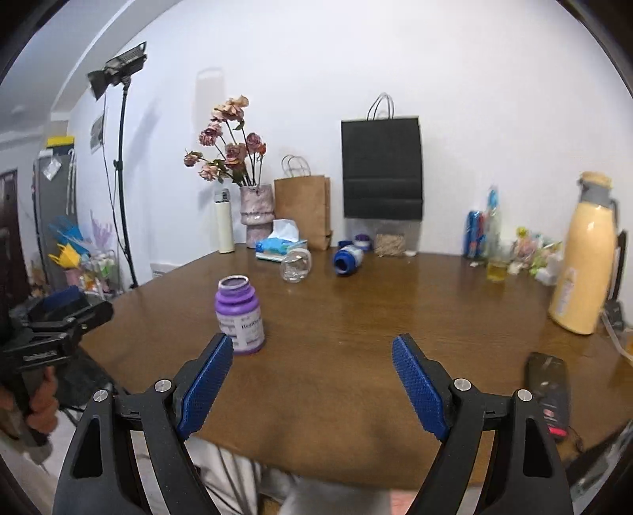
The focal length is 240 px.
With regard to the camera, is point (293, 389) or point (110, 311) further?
point (293, 389)

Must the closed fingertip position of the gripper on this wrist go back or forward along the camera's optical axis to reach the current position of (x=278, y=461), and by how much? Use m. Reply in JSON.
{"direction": "forward", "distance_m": 0.033}

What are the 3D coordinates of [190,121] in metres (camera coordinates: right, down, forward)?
(-0.601, -0.724, 0.927)

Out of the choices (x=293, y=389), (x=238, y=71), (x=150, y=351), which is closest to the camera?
(x=293, y=389)

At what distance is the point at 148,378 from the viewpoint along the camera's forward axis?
0.247m

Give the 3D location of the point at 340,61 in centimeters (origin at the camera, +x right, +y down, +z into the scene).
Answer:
(10.5, -77.6, 66.4)

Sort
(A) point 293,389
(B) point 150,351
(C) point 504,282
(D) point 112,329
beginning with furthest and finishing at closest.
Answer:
(C) point 504,282, (D) point 112,329, (B) point 150,351, (A) point 293,389

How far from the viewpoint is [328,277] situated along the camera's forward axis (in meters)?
0.591

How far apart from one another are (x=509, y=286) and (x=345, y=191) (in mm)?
561

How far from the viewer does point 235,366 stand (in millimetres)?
289

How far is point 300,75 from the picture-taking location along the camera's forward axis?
2.382ft

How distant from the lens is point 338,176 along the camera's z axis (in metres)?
0.824

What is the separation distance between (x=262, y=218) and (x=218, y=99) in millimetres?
639

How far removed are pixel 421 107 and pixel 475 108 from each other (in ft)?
0.690

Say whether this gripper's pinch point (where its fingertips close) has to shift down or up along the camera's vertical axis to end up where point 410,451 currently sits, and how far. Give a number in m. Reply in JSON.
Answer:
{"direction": "down", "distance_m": 0.127}

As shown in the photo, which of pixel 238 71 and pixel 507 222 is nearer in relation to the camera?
pixel 507 222

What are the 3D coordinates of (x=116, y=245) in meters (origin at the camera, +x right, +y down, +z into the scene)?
(-1.499, -0.177, 1.410)

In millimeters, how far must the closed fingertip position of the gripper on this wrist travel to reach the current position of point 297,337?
234

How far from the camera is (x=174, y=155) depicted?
1.012 m

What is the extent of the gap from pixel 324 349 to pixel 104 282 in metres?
1.930

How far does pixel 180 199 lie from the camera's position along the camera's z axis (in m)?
1.079

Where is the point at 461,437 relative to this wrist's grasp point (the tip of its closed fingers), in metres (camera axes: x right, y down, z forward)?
(0.040, 0.011, -0.083)

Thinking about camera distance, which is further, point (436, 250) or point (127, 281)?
point (127, 281)

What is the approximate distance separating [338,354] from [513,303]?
0.418 metres

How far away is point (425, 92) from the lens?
0.620 metres

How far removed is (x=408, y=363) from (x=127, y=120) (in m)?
1.915

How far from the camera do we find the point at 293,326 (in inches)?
15.14
